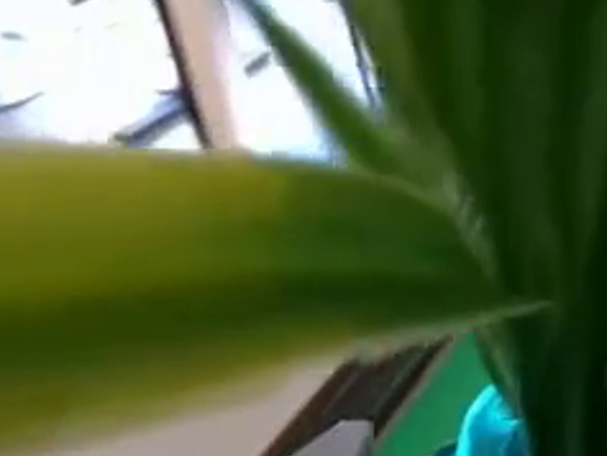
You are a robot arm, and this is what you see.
Who's closer to the camera, the surface at <569, 447> or the surface at <185, 8>?
The surface at <569, 447>.
Work out which of the surface at <349, 398> and the surface at <149, 78> is closer to the camera.
The surface at <349, 398>.
Is the surface at <24, 1> nearer to the camera than the surface at <523, 262>, or the other way round?
The surface at <523, 262>.
Depth of the surface at <108, 137> from the viewer?
Approximately 2.60 m.
I want to know how far the surface at <523, 262> is from the surface at <349, 398>.
Approximately 0.21 m.
